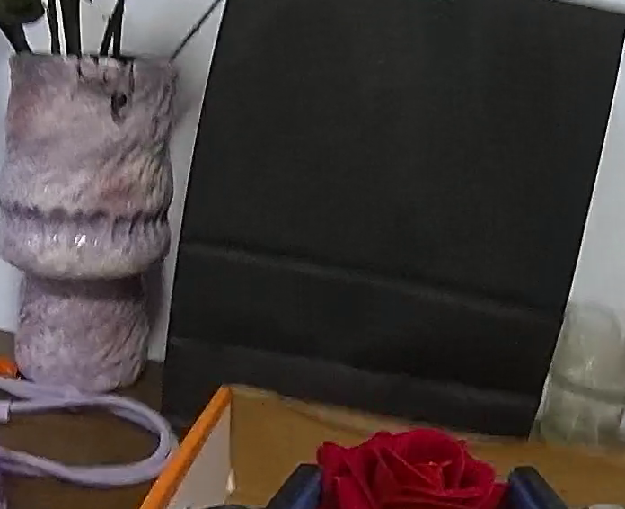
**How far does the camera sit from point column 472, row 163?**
0.402m

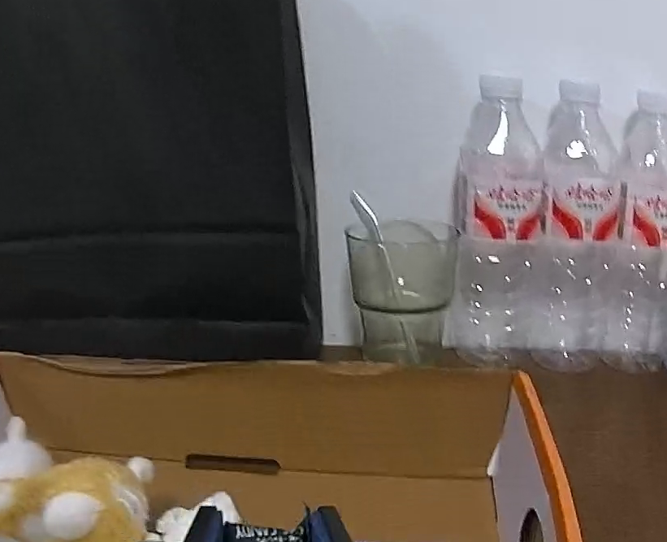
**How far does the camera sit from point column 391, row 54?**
0.456m

